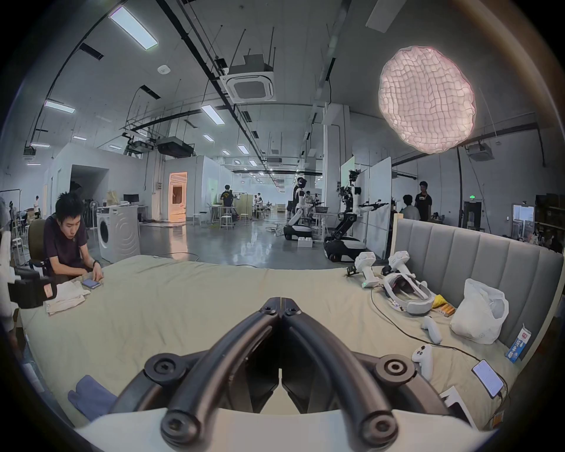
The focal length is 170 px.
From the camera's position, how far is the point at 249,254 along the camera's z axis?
9.706 feet

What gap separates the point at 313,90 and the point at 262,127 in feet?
10.04

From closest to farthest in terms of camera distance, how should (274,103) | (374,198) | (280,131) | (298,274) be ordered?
(298,274)
(374,198)
(274,103)
(280,131)

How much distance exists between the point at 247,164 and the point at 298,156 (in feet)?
7.82

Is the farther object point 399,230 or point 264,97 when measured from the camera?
point 264,97

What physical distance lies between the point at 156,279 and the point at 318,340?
97.2 cm

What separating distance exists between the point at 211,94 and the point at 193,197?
4.23 m

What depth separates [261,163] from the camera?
7.09 m

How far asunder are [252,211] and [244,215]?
1.310ft

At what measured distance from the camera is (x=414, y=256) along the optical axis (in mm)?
782

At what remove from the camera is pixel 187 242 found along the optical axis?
3480 millimetres

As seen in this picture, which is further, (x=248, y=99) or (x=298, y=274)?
(x=248, y=99)

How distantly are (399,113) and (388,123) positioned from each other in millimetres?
149

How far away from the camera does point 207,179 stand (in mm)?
6576

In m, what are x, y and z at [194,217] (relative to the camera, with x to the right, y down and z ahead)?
(-3.490, -0.364, 5.995)

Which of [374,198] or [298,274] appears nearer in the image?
[298,274]

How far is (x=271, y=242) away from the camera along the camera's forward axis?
13.031ft

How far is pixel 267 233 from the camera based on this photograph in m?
4.94

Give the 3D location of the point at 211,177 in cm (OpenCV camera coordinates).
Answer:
(-316.7, -218.9, 680.1)

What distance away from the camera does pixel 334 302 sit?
2.143 feet

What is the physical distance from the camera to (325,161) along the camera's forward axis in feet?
19.25

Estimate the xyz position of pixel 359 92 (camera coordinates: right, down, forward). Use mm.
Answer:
(2474, -4285, 3863)

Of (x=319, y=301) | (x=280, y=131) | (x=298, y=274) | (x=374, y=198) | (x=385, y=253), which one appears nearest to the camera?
(x=319, y=301)
